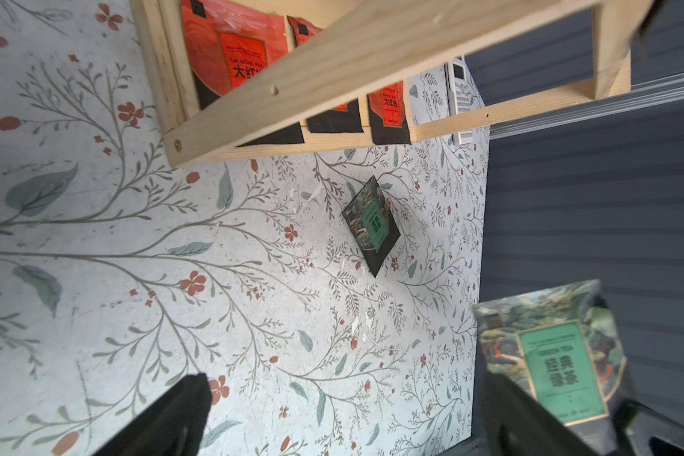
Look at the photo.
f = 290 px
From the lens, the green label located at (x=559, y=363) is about 16.6 centimeters away.
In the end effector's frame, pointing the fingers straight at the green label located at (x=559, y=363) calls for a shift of 12.6 centimeters to the right and 5.4 centimeters down.
